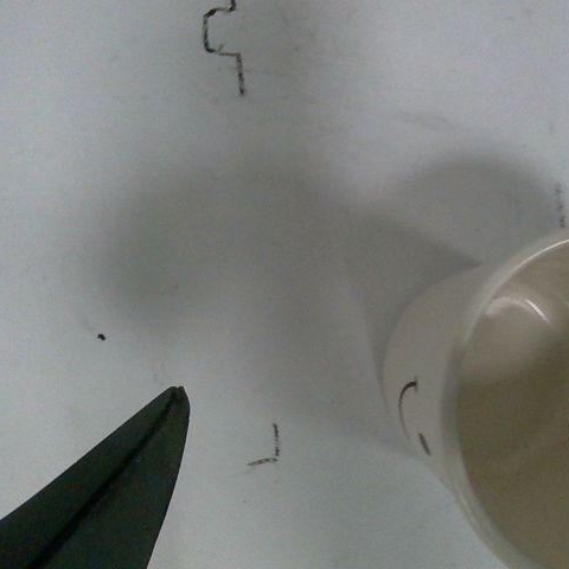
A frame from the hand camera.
the mug at (542, 392) alignment move from the gripper axis: 0.082 m to the right, then 0.069 m down.
the mug at (542, 392) depth along approach from fingertips: 0.075 m.
